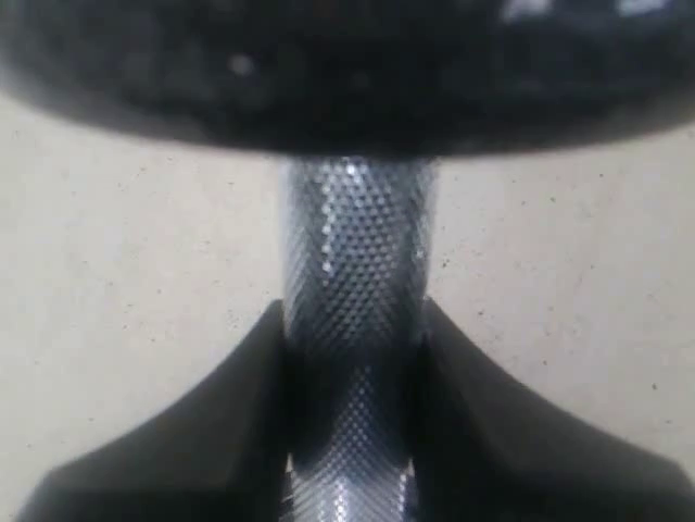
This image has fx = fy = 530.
Would point <515, 295> be more than 87 millimetres from the camera in this shot? Answer: yes
Point <227, 204> nearer to the lens than point <558, 298>? Answer: no
How far are point <645, 148> and point <515, 295> from each other? A rough figure will do. Write numbers in words. Answer: sixty-one millimetres
how much behind point <436, 207> is point <225, 222>
A rough figure will do. Write numbers in words. Answer: thirty-two millimetres
Where along the depth axis is point <564, 194>, counting from the camera? A rough figure will do. Write numbers in words. Answer: one hundred seventy-eight millimetres
